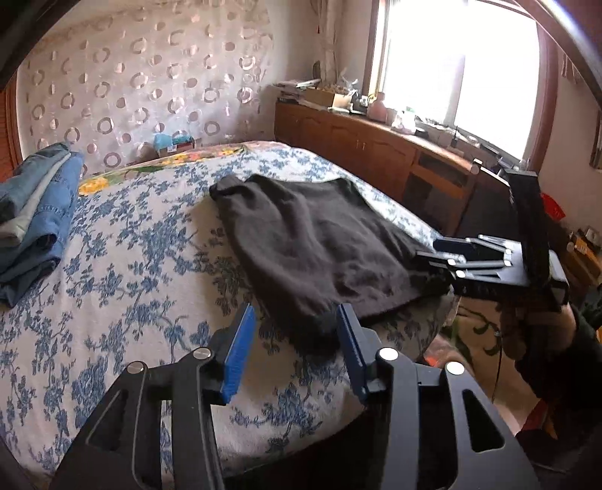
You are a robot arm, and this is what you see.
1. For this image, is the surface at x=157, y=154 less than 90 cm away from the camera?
no
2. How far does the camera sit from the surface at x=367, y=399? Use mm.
63
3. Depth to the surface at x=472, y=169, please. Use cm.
51.0
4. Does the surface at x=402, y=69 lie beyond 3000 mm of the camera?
no
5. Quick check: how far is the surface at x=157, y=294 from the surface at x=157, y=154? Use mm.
1945
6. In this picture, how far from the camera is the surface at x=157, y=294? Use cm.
18.6
